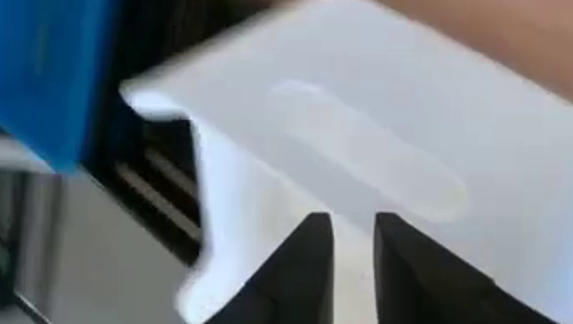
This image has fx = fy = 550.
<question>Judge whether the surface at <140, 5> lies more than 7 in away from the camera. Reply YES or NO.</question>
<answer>YES</answer>
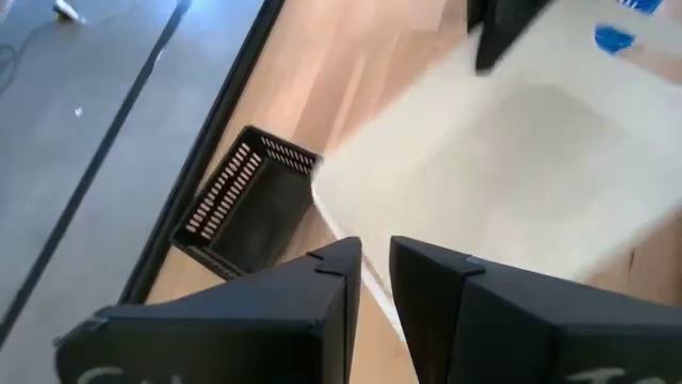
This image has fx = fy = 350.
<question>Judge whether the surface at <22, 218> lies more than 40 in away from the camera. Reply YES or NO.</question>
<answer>YES</answer>
